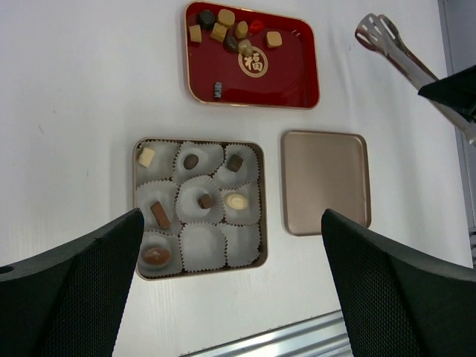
[request] Q: how far are the fingertips from the chocolate located at (159, 213)? No need to be exact.
[reply] 0.28 meters
[request] What forward advance puts the fingertips level with the red tray located at (288, 85)? No need to be exact.
[reply] 0.38 meters
[request] left or right for the red tray located at (288, 85)
[reply] right
